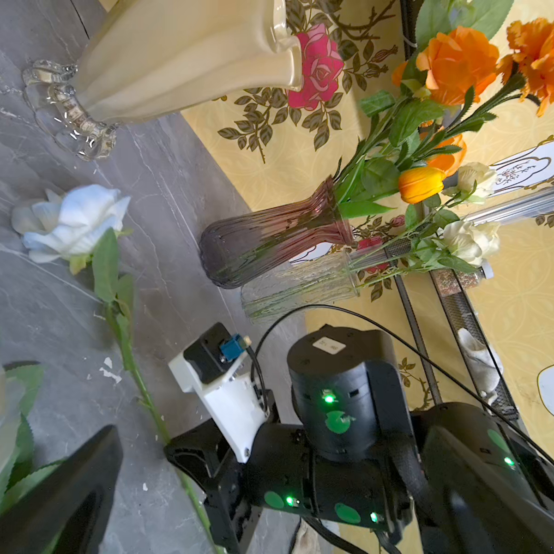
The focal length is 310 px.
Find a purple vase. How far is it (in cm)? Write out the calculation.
Position in the image: (248, 243)
Endpoints: (202, 264), (338, 211)
Size in the image = sqrt((338 - 202)^2 + (264 - 211)^2) = 146 px
True size: about 21.1 cm
Depth = focal length * true size / size in the image = 310 * 21.1 / 146 = 44.8 cm
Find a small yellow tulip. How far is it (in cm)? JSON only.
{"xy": [420, 181], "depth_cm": 32.5}
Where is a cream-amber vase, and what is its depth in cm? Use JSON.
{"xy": [171, 52], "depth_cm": 24.0}
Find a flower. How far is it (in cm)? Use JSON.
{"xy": [322, 62], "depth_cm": 53.2}
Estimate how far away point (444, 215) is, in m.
0.549
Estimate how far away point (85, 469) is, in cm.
8.0
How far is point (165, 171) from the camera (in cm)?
44.6
